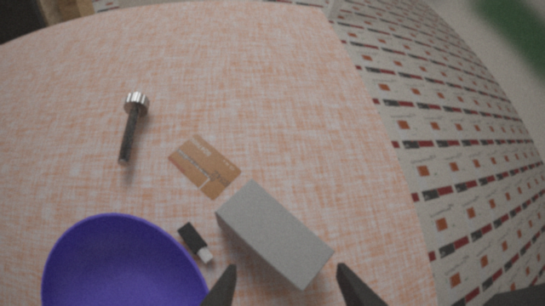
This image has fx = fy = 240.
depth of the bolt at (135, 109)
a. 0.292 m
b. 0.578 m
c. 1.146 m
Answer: a.
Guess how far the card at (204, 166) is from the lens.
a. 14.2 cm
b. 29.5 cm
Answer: b.
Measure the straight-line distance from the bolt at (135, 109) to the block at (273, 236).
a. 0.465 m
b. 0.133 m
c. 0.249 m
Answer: c.
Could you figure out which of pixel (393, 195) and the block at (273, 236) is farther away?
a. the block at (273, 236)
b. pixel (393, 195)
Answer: b.
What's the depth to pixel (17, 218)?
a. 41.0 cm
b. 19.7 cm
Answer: b.
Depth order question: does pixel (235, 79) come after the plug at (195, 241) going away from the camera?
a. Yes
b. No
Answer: a.
